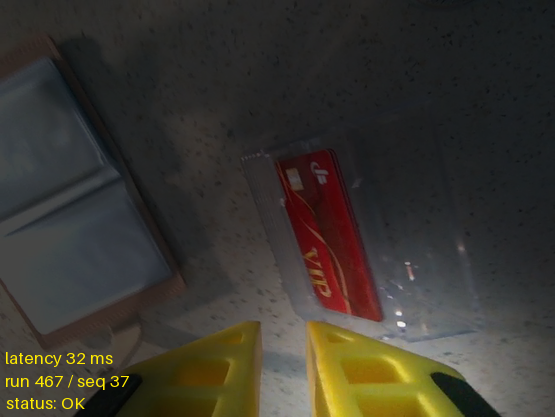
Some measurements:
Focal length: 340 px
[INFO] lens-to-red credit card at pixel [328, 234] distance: 16.2 centimeters
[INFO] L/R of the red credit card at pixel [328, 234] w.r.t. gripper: right
